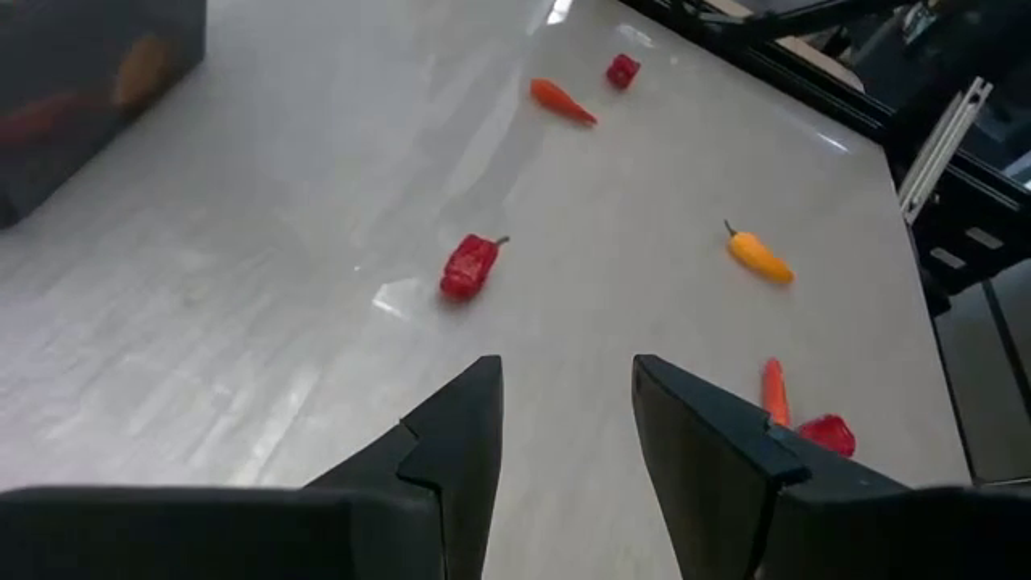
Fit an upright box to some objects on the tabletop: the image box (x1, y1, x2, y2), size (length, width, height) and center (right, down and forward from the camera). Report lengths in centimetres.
- red pepper: [440, 234, 507, 301]; [3.8, 2.2, 2.1]; [-2.6, -1.0, 28.0] cm

